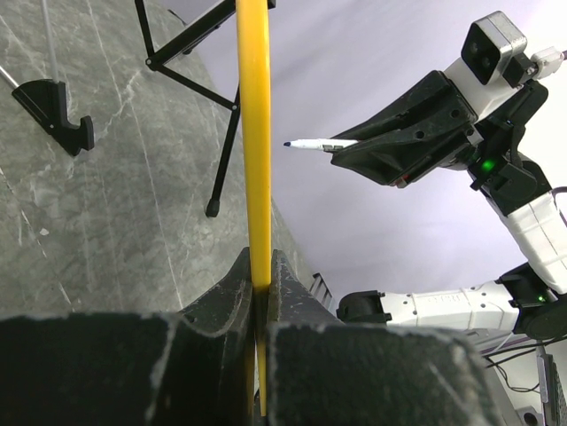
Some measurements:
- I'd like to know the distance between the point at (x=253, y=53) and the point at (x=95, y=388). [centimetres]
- 6.3 centimetres
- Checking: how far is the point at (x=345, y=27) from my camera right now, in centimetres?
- 76.6 centimetres
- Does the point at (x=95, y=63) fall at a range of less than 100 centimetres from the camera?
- yes
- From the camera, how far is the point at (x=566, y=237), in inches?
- 17.2 inches
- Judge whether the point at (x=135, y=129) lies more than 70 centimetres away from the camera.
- no
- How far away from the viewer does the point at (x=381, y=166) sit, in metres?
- 0.335 metres
